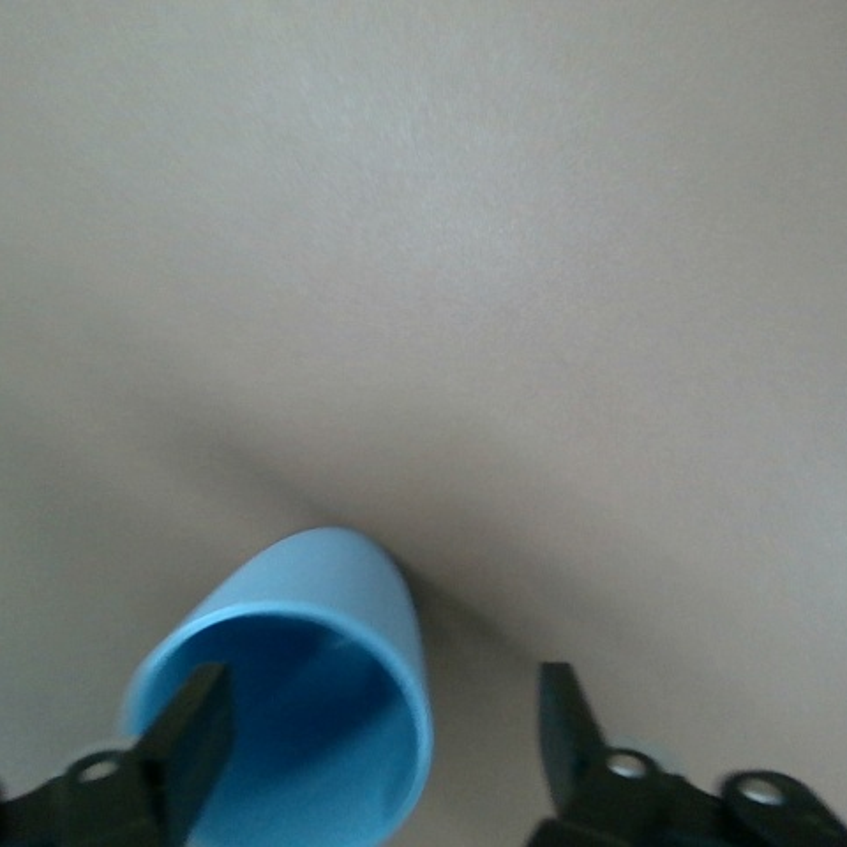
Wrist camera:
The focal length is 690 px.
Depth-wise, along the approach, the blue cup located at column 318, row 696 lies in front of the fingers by 57 mm.
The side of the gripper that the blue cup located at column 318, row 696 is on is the left.
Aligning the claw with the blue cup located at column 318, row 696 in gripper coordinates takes 25 mm to the left and 30 mm down.
